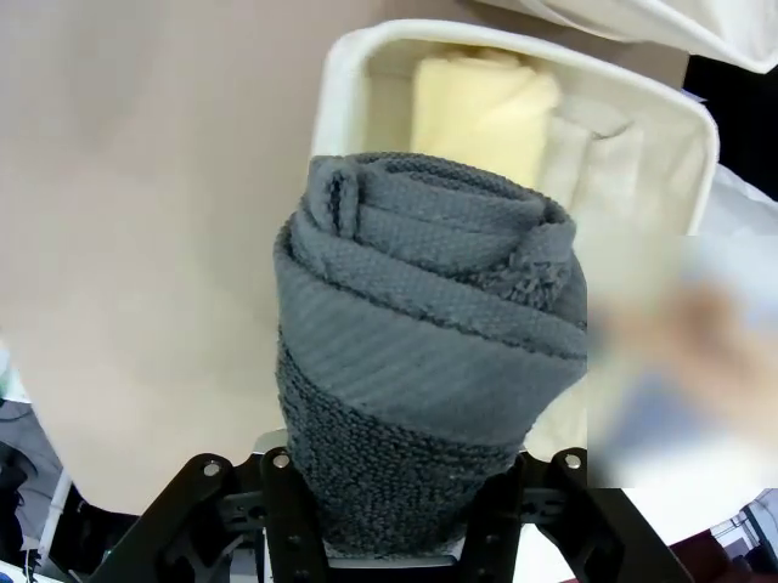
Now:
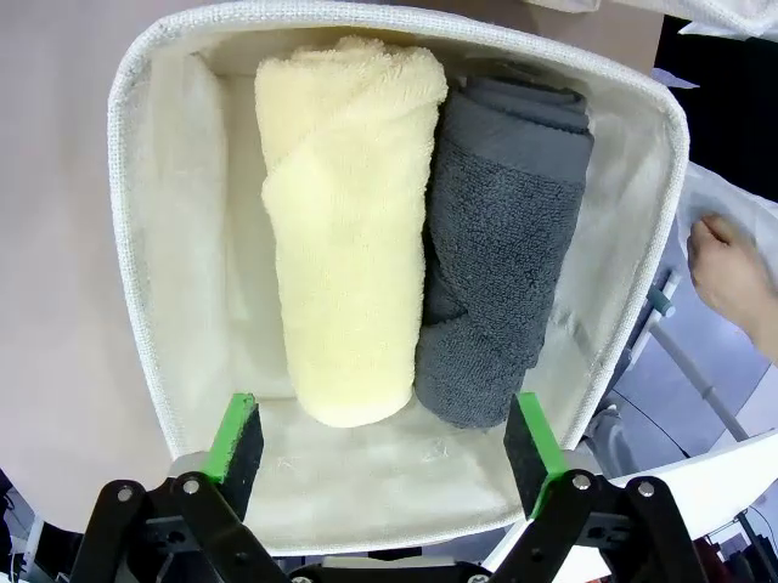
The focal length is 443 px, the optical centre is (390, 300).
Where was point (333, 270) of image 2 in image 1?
hidden
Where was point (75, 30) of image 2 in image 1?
[216, 14]
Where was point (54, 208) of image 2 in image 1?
[174, 175]
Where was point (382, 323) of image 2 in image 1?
hidden
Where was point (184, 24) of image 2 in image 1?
[406, 29]
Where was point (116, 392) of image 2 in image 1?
[206, 356]
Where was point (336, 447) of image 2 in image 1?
hidden
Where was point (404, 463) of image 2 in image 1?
hidden
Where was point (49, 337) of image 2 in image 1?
[145, 300]
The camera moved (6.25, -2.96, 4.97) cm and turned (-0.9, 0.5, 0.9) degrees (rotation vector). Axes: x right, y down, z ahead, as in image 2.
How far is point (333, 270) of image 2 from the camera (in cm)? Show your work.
In image 1: hidden, so can't triangulate
Estimated depth: about 19.4 cm
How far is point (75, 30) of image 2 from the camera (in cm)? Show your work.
In image 1: (216, 14)
Lens distortion: too large to triangulate
Estimated depth: about 16.9 cm
